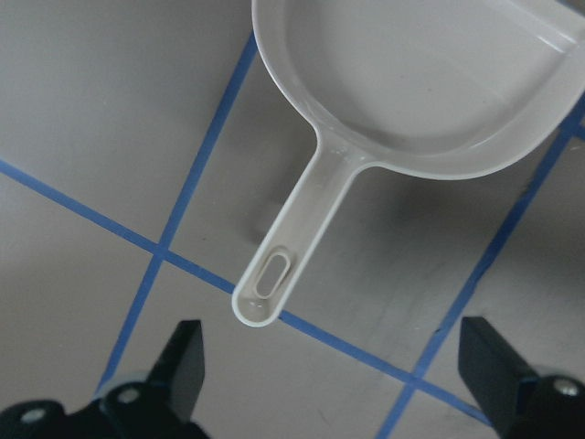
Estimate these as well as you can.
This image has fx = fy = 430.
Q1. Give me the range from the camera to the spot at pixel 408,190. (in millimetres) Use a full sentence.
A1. The camera is separated from the spot at pixel 408,190 by 334 mm.

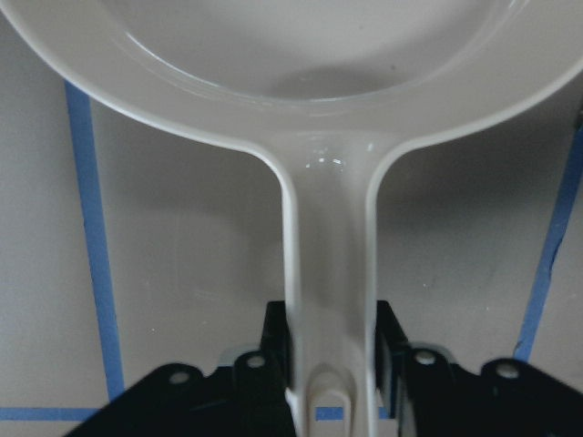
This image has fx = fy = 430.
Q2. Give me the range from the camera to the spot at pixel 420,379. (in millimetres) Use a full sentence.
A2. The camera is separated from the spot at pixel 420,379 by 99 mm.

